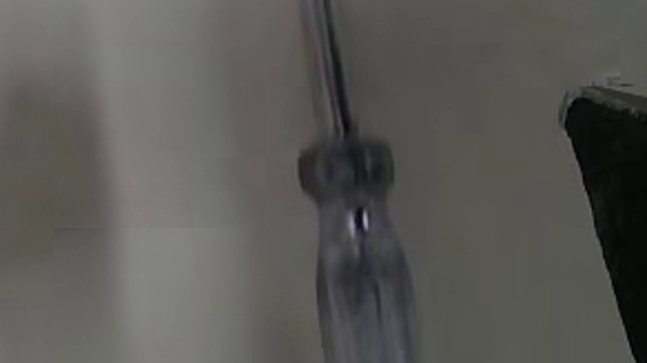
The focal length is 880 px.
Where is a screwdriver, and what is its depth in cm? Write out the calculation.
Pixel: (344, 167)
Edge pixels: (299, 156), (387, 144)
Apparent size = √((387 − 299)² + (156 − 144)²) = 89 px
Physical size ≈ 1.2 cm
Distance from the camera = focal length × physical size / apparent size = 880 × 1.2 / 89 = 11.9 cm
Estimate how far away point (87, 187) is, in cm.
11.5
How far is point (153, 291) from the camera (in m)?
0.112
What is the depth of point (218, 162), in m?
0.116
